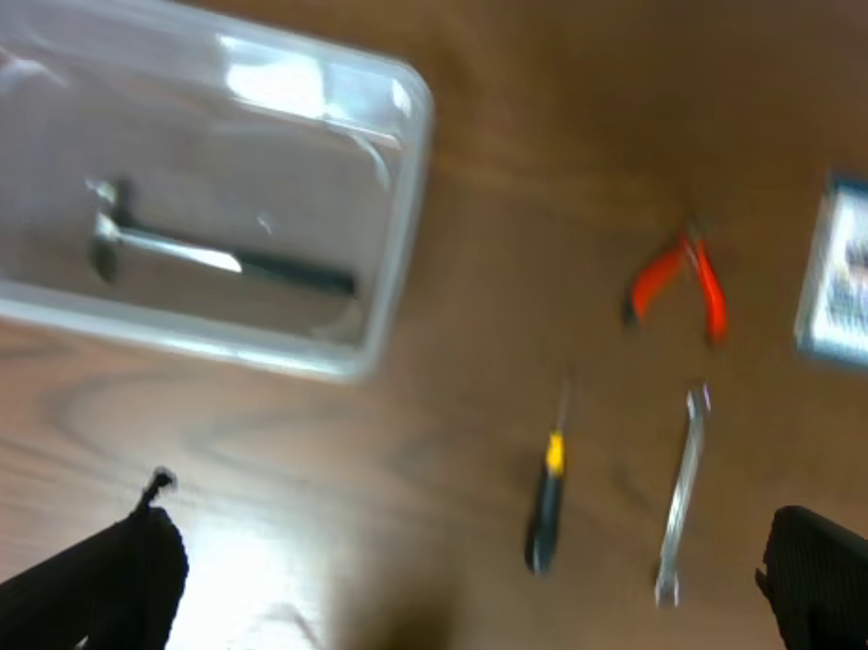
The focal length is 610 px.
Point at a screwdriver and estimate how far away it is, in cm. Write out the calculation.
Position in the image: (542, 525)
Endpoints: (536, 574), (563, 388)
Size in the image = √((563 − 536)² + (574 − 388)²) = 188 px
True size ≈ 14.0 cm
Depth = focal length × true size / size in the image = 610 × 14.0 / 188 = 45.4 cm
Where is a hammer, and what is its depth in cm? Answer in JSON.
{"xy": [119, 233], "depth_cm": 42.2}
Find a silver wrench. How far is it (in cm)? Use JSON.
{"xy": [696, 396], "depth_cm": 47.5}
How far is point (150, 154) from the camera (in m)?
0.426
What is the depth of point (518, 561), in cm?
45.6
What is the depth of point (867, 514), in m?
0.493
